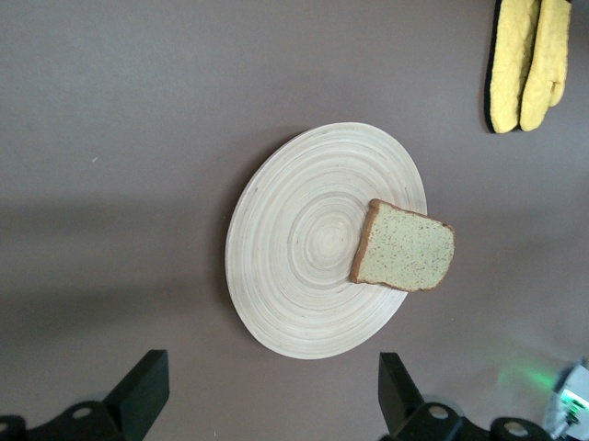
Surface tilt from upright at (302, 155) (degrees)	75
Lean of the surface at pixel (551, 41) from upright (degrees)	86
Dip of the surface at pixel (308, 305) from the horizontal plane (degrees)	12
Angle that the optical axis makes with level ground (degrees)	57
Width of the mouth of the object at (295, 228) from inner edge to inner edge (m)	0.28
